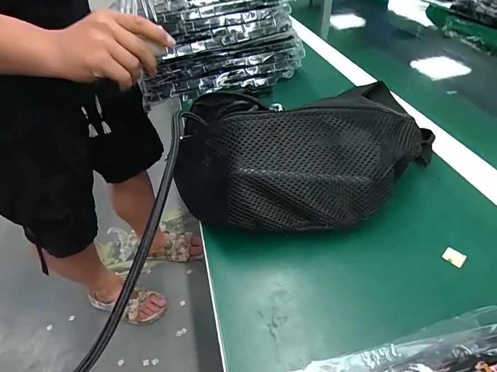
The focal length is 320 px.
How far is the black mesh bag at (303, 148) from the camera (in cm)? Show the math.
Endpoints: (174, 169), (433, 151)
Real size ≈ 26.6 cm
Size in the image = √((433 − 174)² + (169 − 151)²) = 260 px
Distance = focal length × real size ÷ size in the image = 320 × 26.6 ÷ 260 = 32.7 cm
